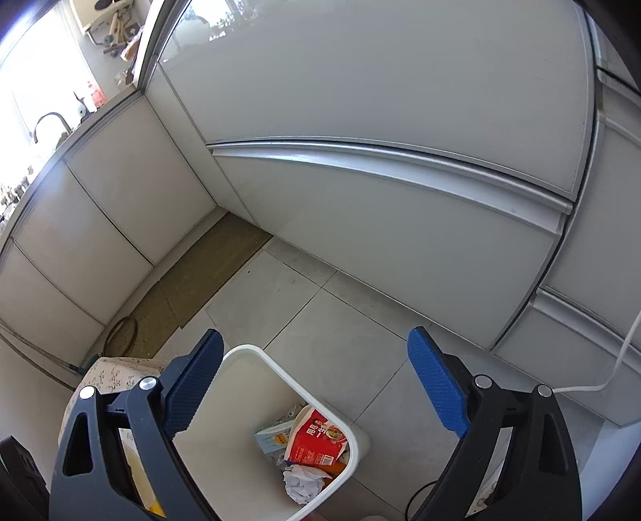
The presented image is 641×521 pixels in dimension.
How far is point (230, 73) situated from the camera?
269 millimetres

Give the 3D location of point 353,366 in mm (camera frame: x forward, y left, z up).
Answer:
(505, -82, -223)

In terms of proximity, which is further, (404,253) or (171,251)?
(171,251)

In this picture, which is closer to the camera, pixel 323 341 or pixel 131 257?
pixel 323 341

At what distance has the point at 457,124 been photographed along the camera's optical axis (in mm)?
143

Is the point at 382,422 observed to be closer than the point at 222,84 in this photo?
No

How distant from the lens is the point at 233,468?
29.5cm

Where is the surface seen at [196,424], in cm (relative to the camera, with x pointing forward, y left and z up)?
(28.2, 18.0, -23.9)

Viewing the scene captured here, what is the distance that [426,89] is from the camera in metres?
0.14

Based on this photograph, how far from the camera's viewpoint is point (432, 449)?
331 mm

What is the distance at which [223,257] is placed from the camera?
0.91 m

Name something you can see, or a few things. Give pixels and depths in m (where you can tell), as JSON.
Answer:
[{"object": "window", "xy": [36, 60]}, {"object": "grey tile floor", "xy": [321, 320], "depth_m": 0.606}, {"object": "sink tap", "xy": [57, 114]}]

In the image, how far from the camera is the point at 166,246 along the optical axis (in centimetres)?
94.4

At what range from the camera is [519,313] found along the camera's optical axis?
0.728 ft

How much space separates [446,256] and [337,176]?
0.17 meters

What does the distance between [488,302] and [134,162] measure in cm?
111.7

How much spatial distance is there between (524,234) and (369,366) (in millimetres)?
418

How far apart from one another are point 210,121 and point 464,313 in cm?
60.8
